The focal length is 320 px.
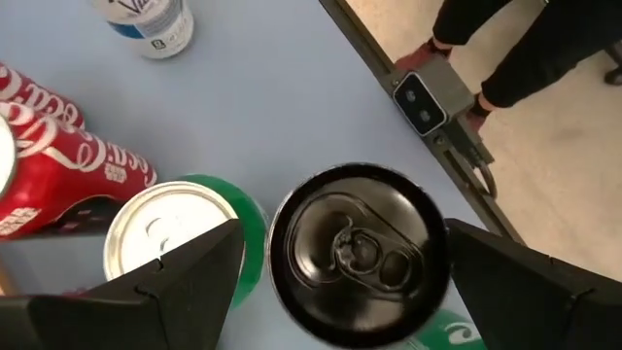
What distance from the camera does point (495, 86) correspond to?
1070mm

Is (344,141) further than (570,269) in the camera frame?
Yes

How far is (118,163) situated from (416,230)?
0.178m

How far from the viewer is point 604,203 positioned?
120.2cm

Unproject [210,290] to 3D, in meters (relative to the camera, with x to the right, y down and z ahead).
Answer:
(-0.026, 0.028, 0.080)

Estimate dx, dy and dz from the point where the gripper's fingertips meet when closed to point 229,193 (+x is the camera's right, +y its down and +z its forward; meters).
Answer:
(-0.049, -0.012, 0.035)

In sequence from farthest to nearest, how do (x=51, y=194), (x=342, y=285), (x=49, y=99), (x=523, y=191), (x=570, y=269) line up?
(x=523, y=191) > (x=49, y=99) > (x=51, y=194) > (x=342, y=285) > (x=570, y=269)

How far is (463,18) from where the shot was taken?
101.9 centimetres

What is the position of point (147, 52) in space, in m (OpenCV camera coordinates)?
(-0.132, -0.100, 0.247)

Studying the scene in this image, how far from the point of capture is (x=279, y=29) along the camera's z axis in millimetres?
272

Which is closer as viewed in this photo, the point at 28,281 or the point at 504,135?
the point at 28,281

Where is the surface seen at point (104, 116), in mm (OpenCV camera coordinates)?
(-171, -51, 254)

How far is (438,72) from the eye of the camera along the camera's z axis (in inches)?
8.38

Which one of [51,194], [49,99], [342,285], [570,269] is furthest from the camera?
[49,99]

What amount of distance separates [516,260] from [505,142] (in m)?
1.367

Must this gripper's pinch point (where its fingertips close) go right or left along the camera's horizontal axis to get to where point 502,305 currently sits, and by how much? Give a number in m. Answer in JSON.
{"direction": "right", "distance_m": 0.037}

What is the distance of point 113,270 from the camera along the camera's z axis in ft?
0.402

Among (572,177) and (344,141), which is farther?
(572,177)

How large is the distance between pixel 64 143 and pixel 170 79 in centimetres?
13.0

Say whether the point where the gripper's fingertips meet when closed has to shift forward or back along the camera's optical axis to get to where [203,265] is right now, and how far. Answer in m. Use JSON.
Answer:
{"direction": "back", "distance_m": 0.034}

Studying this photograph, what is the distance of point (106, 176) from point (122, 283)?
0.460 feet

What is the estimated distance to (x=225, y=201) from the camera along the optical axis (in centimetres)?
12.9

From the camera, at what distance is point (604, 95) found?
1.291m

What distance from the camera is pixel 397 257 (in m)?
0.100

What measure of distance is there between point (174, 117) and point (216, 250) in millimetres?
207

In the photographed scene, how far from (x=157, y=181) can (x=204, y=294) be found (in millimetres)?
199

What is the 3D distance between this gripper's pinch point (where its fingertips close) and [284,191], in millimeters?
147
